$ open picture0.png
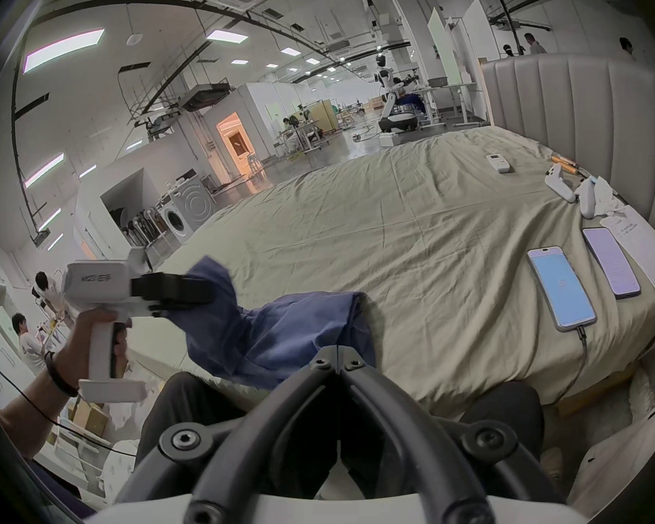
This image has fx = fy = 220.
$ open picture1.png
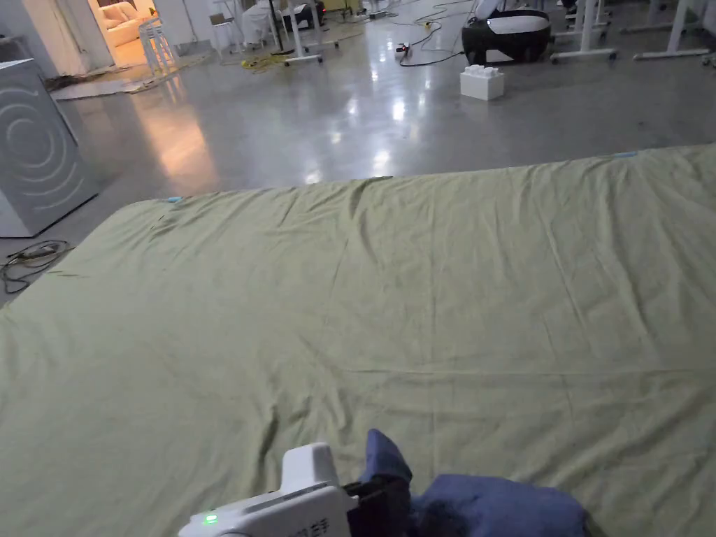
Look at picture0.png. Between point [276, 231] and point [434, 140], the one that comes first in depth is point [276, 231].
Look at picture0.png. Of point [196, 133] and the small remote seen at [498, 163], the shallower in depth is the small remote seen at [498, 163].
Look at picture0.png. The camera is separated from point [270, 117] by 602.8 centimetres.
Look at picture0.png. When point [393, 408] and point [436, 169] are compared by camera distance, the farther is point [436, 169].
